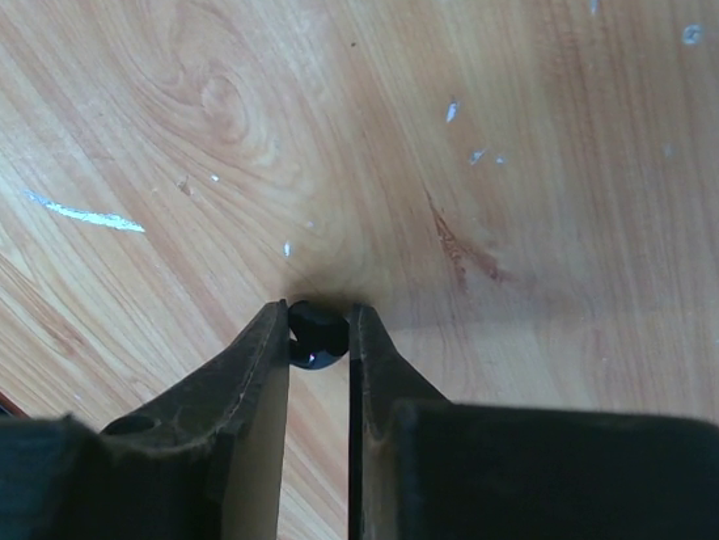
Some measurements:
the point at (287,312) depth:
0.139 meters
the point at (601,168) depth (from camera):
0.110 meters
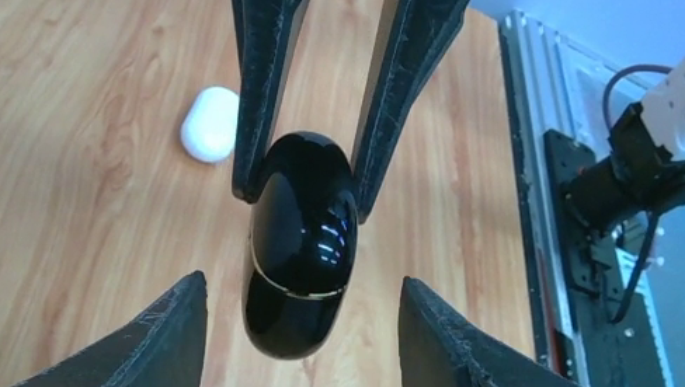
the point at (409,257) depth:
0.498 meters
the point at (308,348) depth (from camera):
0.131 meters
